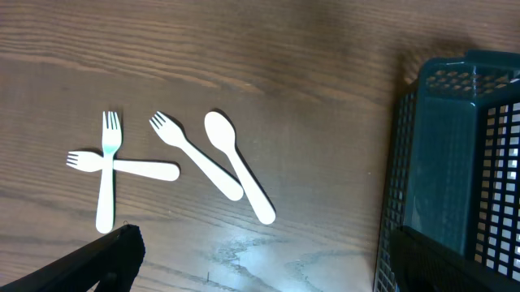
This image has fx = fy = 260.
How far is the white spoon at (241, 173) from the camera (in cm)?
33.6
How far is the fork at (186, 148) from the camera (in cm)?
34.7
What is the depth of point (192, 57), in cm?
36.0
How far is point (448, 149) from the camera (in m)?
0.328
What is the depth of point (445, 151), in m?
0.328
